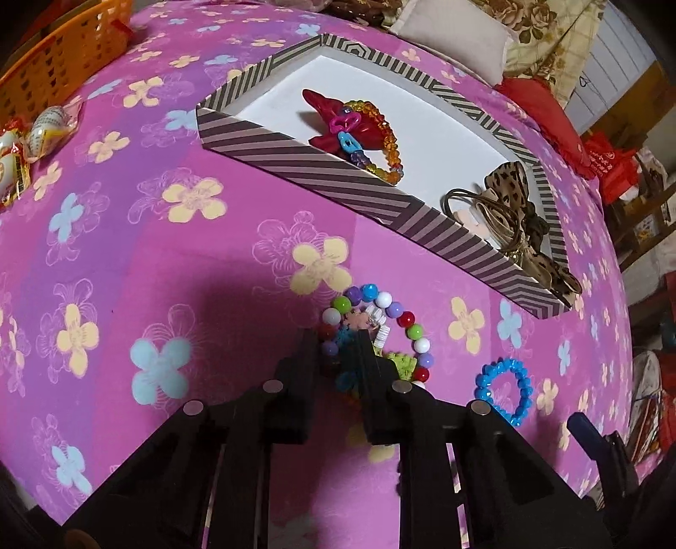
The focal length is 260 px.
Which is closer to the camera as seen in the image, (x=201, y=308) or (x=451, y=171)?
(x=201, y=308)

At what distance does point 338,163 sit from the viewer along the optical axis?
0.132 m

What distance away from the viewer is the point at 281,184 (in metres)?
0.160

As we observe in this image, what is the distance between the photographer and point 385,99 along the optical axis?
0.232 meters

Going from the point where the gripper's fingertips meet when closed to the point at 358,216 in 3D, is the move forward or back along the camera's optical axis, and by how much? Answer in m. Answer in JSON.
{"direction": "forward", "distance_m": 0.036}

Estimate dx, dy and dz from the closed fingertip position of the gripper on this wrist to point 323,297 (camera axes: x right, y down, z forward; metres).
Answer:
(-0.006, -0.024, 0.011)

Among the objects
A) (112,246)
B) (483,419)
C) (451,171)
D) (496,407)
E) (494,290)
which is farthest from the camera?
(451,171)

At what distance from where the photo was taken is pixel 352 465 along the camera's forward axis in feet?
0.369

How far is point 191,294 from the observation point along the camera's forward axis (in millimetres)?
122

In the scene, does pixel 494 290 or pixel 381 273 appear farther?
pixel 494 290

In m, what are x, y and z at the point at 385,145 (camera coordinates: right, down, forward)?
(0.041, -0.105, 0.188)

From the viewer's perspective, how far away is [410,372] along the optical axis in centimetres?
12.9

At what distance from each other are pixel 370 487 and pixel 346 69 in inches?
15.29

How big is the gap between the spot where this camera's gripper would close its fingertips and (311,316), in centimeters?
1.9

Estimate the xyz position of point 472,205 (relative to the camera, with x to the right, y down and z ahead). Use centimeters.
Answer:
(12.5, -6.4, 20.6)

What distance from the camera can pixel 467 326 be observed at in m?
0.162

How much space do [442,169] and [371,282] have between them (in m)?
0.142

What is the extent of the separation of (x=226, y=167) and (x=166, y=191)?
0.044 metres

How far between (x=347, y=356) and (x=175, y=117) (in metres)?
0.224

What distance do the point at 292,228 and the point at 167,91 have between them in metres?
0.196

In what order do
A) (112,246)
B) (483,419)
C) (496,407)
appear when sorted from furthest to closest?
(496,407) > (112,246) > (483,419)

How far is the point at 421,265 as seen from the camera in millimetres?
167

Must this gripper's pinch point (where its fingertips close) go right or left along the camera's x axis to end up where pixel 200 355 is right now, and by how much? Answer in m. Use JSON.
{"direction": "left", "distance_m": 0.066}

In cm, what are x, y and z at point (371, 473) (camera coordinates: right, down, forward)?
(2.1, 10.9, 11.3)

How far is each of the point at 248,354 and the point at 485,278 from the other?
0.169m

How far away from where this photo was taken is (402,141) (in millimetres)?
209

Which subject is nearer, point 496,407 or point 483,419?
point 483,419
